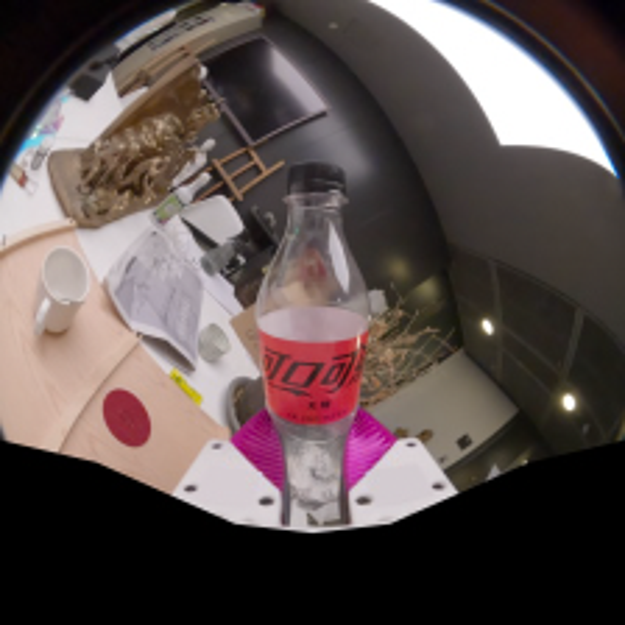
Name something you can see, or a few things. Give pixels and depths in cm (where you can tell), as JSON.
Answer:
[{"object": "bottle", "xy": [311, 322], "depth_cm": 8.9}, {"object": "cup", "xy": [57, 288]}]

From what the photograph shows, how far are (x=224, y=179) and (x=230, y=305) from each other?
1669 mm

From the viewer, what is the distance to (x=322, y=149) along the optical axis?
6.605 ft

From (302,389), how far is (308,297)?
0.04m

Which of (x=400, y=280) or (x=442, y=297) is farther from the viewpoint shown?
(x=442, y=297)

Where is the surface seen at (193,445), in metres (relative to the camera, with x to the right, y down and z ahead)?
(-0.212, 0.236, 0.343)

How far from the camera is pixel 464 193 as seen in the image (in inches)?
68.82

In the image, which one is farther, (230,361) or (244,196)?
(244,196)

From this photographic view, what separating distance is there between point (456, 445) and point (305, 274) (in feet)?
12.37

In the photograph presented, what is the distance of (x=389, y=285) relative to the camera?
274.6 cm

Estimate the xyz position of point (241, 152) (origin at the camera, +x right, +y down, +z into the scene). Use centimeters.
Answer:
(-68.1, -149.1, 185.2)

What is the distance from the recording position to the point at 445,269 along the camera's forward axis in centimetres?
301.3

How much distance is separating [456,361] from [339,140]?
377.6cm

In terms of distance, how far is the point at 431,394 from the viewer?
346.4cm

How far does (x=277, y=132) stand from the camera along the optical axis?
1.80 meters

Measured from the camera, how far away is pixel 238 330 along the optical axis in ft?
2.63

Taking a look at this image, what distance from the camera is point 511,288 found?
177.7 centimetres

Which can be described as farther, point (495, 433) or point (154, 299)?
point (495, 433)
